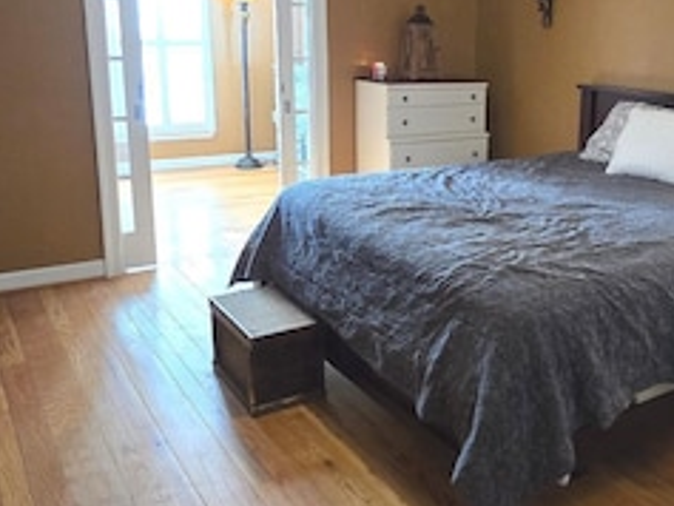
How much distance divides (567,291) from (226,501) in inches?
48.6

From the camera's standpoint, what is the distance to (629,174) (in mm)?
3612

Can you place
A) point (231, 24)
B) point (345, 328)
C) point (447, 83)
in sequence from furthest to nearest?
point (231, 24), point (447, 83), point (345, 328)

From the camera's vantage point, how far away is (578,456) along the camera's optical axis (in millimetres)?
2276

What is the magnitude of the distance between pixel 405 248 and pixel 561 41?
2816 millimetres

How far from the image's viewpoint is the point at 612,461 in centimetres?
253

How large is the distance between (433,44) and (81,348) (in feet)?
9.95

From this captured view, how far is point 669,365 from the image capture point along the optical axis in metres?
2.29

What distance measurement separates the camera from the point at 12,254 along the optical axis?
14.8 ft

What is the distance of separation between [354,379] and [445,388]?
0.83 meters

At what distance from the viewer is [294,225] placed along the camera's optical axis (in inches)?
129

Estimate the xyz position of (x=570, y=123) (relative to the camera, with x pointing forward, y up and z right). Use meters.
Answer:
(4.78, 0.85, 1.54)

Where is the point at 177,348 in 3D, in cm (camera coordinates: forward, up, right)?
(368, -42, -66)

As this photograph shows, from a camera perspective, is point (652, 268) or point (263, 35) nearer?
point (652, 268)

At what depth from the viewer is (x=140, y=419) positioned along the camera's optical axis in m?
3.07

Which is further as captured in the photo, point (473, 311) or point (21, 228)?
point (21, 228)

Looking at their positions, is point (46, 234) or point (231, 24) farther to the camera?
point (231, 24)

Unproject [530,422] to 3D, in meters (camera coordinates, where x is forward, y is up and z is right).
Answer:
(2.07, -0.47, 0.54)

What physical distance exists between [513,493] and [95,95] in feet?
11.0

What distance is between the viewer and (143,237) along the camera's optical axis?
483 cm

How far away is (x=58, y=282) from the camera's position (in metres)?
4.63

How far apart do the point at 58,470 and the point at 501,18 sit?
13.0 feet

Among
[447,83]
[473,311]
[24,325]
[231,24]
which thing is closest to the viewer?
[473,311]
